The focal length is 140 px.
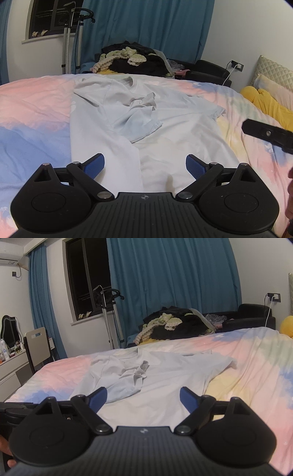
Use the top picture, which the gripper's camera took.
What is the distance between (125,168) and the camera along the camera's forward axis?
202 millimetres

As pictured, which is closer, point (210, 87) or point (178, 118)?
point (178, 118)

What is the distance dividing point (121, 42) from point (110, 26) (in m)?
0.24

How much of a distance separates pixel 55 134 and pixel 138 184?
192 millimetres

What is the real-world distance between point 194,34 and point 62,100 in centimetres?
190.9

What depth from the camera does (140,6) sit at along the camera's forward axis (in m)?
1.13

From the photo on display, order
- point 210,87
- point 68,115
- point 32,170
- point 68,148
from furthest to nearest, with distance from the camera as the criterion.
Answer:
point 210,87, point 68,115, point 68,148, point 32,170

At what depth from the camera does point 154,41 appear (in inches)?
56.93

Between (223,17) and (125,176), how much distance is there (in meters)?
2.10

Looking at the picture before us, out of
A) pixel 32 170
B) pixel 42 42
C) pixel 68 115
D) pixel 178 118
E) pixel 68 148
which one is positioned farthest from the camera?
pixel 42 42

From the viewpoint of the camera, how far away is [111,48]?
131.4cm

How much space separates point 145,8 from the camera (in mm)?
1163

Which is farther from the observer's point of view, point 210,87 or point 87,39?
point 87,39

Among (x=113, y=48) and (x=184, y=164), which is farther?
(x=113, y=48)

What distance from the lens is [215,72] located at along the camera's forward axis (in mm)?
1455

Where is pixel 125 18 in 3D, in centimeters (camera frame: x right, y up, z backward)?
(-20.8, 115.0, -118.4)

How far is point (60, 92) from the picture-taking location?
37.4 cm

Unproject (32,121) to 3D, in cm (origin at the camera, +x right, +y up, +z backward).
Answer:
(-26.8, 0.2, -24.5)

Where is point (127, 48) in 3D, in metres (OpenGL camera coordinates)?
(-0.168, 0.732, -1.205)

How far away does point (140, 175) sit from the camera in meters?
0.20

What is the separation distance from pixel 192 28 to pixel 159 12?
0.55 meters

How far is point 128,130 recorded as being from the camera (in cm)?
28.6

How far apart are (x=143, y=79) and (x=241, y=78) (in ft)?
4.31
